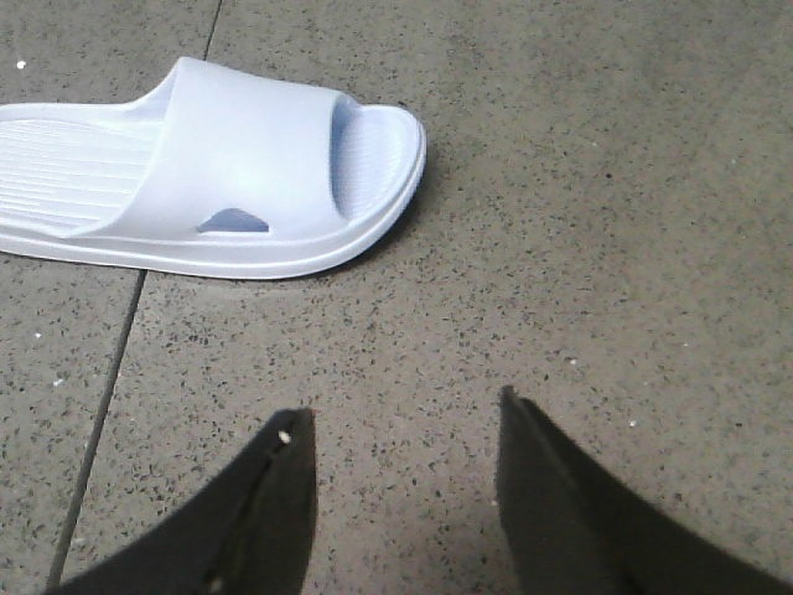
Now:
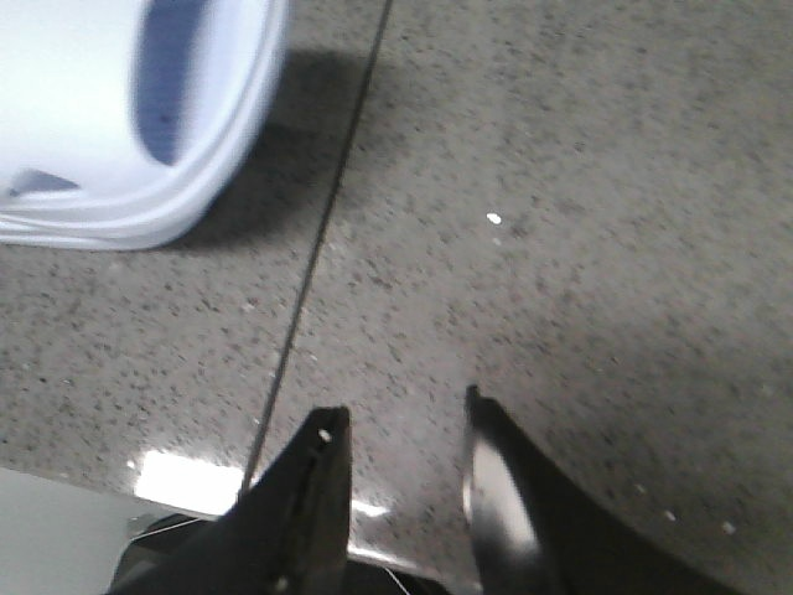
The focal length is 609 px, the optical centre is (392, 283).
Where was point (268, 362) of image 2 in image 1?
[80, 433]
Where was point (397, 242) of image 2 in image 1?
[215, 304]
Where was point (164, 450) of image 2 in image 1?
out of view
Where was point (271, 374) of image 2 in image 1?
[84, 444]
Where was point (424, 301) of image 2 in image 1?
[244, 351]
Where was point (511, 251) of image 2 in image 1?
[321, 298]
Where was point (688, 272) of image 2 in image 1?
[468, 296]
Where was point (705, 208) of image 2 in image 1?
[473, 249]
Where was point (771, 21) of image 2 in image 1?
[497, 122]
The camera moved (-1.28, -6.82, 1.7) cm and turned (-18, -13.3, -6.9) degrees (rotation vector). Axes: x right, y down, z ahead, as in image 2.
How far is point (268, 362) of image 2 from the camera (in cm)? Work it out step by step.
Same point in image 1: (80, 433)
Lens distortion: small
With the camera's turn undone = (80, 433) rotated by (18, 13.3, 6.9) degrees = (243, 207)
Shift in y = 207 - 362 = -155 px
Pixels from centre = 207 - 283 = -76 px
Depth = (focal length * move down - pixels from centre * move ahead) / shift = (609 * (-6.82) - (-76) * 1.7) / (-155) = (-4153.38 - (-129.2)) / (-155) = -4024.18 / (-155) = 26.0 cm
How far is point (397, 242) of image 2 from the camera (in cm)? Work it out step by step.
Same point in image 1: (215, 304)
Lens distortion: small
With the camera's turn undone = (215, 304) rotated by (18, 13.3, 6.9) degrees = (368, 97)
Shift in y = 97 - 242 = -145 px
Pixels from centre = 97 - 283 = -186 px
Depth = (focal length * move down - pixels from centre * move ahead) / shift = (609 * (-6.82) - (-186) * 1.7) / (-145) = (-4153.38 - (-316.2)) / (-145) = -3837.18 / (-145) = 26.5 cm
